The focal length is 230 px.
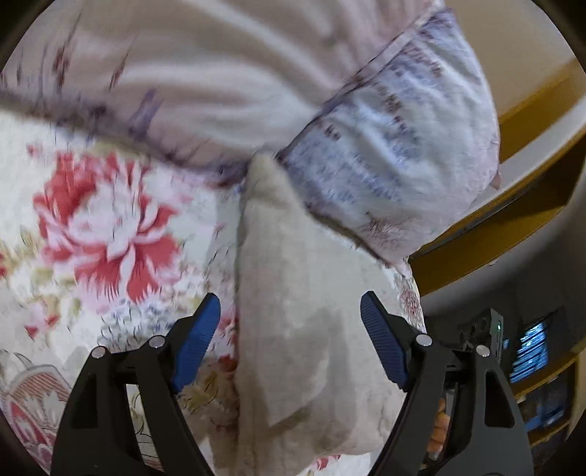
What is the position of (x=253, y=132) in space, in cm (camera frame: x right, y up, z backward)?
(-3.3, 9.2, -17.6)

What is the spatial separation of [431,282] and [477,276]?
426 millimetres

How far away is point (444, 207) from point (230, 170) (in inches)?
14.15

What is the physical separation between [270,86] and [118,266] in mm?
175

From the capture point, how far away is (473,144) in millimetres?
251

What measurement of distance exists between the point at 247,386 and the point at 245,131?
0.193 meters

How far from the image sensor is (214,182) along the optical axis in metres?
0.203

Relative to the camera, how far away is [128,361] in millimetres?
60

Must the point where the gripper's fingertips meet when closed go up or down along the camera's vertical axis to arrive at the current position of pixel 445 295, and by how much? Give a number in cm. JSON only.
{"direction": "down", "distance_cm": 43.7}

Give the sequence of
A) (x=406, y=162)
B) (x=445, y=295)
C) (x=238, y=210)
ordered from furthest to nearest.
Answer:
1. (x=445, y=295)
2. (x=406, y=162)
3. (x=238, y=210)

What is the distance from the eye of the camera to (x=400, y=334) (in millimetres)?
79

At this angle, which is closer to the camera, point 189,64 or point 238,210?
point 189,64

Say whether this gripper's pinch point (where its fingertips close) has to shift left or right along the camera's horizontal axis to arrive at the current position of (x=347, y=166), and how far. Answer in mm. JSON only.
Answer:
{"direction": "right", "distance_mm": 68}

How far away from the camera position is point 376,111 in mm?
219

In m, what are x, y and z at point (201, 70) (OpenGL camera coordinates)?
(-0.065, 0.122, -0.118)

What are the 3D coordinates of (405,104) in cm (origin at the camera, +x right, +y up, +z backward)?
(13.8, 16.3, -21.1)

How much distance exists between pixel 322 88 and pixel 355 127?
0.215 ft

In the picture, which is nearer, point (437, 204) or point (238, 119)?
point (238, 119)

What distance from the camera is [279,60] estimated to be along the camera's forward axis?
139mm

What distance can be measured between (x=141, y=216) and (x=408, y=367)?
0.176 m

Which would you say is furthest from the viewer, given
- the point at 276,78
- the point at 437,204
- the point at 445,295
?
the point at 445,295

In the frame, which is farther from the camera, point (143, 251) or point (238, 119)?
point (238, 119)

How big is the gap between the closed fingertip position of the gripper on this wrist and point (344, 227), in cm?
26.6

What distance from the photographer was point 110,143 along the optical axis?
12.8 centimetres

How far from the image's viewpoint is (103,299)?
9.3 centimetres

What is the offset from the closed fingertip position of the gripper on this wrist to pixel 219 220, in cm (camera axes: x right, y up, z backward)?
(-6.2, 5.2, -5.8)

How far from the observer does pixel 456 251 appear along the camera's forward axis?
135.2 cm
